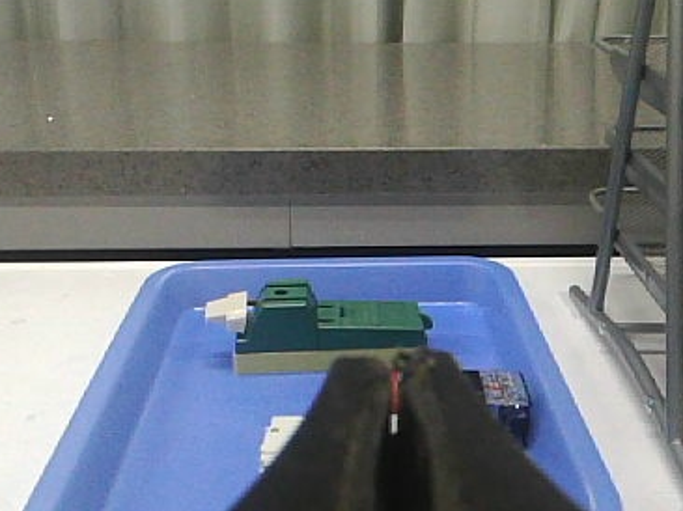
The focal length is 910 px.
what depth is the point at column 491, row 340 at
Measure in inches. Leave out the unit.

24.1

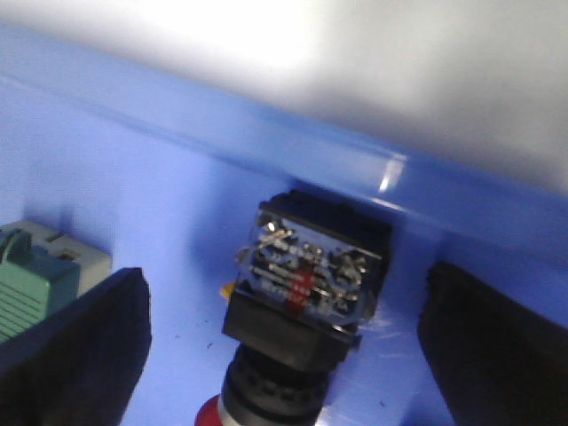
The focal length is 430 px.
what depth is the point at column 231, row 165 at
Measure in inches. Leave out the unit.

5.6

